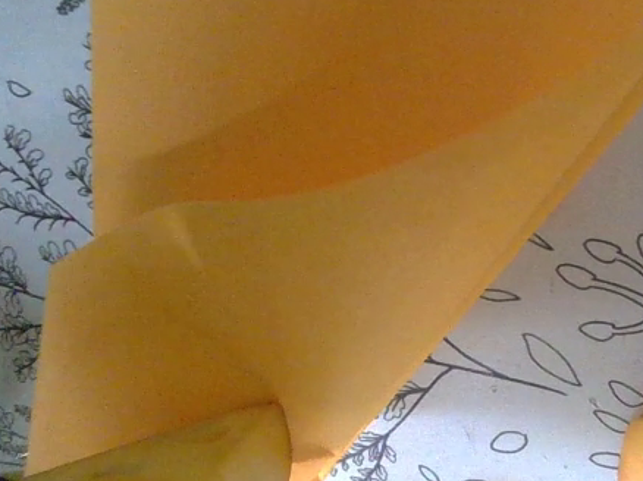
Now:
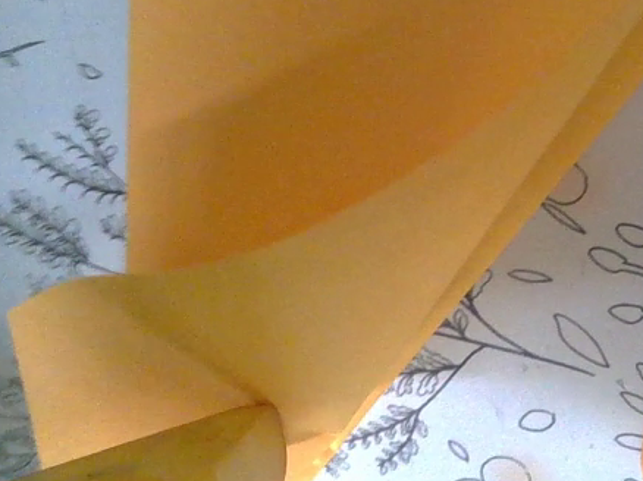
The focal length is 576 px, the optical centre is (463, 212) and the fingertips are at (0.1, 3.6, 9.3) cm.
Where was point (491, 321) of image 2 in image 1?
[458, 343]
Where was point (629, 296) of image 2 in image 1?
[599, 313]
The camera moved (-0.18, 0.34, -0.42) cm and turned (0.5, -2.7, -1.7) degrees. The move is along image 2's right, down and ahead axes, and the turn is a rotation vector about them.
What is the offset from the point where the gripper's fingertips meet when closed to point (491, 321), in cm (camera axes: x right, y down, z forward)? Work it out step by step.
Same point in image 1: (458, 343)
Lens distortion: small
Without the rotation = (458, 343) rotated by (-0.5, 2.7, 1.7) degrees = (481, 349)
Disparity in y = 349 - 321 = 28 px
Pixels from centre = 349 - 212 = 137 px
Depth = (focal length × move down - pixels from centre × move ahead) / disparity = (576 × 0.34 - 137 × (-0.42)) / 28 = (195.84 - (-57.54)) / 28 = 253.38 / 28 = 9.0 cm
Right of the camera = (x - centre x) × depth / focal length = (491 - 463) × 9.0 / 576 = 0.4 cm
Down from the camera = (y - centre y) × depth / focal length = (321 - 212) × 9.0 / 576 = 1.7 cm
Offset = (right, down, depth) - fingertips = (0.4, 1.7, 9.0) - (0.1, 3.6, 9.3) = (0.3, -1.9, -0.3) cm
Would closing now pinch that exact spot? maybe
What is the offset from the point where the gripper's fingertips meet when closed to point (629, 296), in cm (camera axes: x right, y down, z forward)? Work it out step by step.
Same point in image 1: (599, 313)
Lens distortion: small
Without the rotation = (599, 313) rotated by (-0.5, 2.7, 1.7) degrees = (625, 324)
Disparity in y = 324 - 296 = 28 px
Pixels from centre = 324 - 212 = 112 px
Depth = (focal length × move down - pixels from centre × move ahead) / disparity = (576 × 0.34 - 112 × (-0.42)) / 28 = (195.84 - (-47.04)) / 28 = 242.88 / 28 = 8.7 cm
Right of the camera = (x - centre x) × depth / focal length = (629 - 463) × 8.7 / 576 = 2.5 cm
Down from the camera = (y - centre y) × depth / focal length = (296 - 212) × 8.7 / 576 = 1.3 cm
Offset = (right, down, depth) - fingertips = (2.5, 1.3, 8.7) - (0.1, 3.6, 9.3) = (2.4, -2.3, -0.6) cm
Would closing now pinch that exact spot? no
